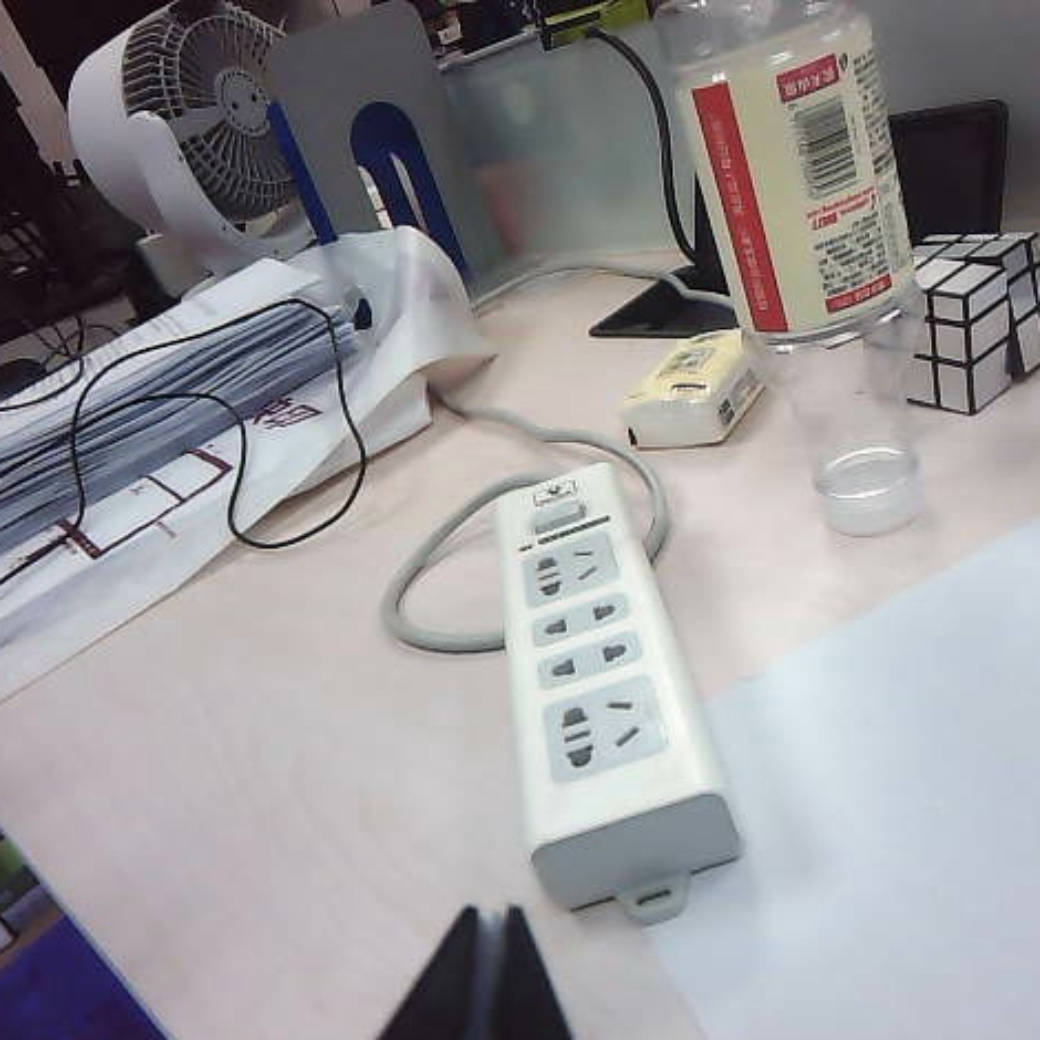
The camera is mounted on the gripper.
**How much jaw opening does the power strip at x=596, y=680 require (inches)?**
2.2 in

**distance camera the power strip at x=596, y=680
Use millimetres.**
312 mm

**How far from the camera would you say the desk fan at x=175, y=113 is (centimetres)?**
91.0 cm

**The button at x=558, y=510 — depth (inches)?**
15.9 in

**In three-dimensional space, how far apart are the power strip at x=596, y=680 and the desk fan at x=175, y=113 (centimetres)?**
81.8 cm

